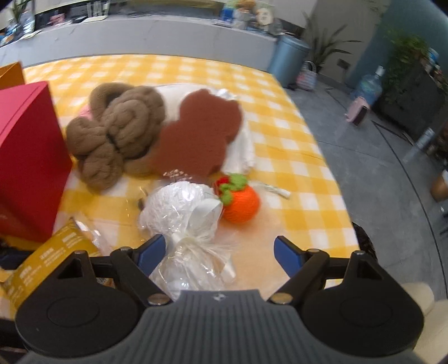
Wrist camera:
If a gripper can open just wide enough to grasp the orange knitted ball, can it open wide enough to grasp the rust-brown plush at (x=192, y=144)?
no
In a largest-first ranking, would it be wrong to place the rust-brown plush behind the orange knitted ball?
yes
